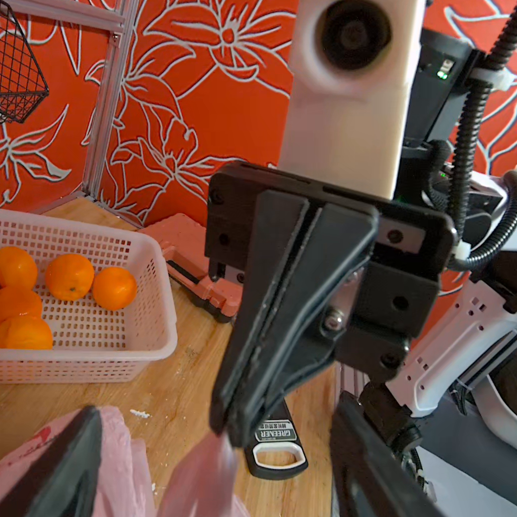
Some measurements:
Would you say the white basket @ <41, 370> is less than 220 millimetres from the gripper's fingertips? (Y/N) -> N
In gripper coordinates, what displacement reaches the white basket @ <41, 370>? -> 223 millimetres to the left, 257 millimetres down, 246 millimetres forward
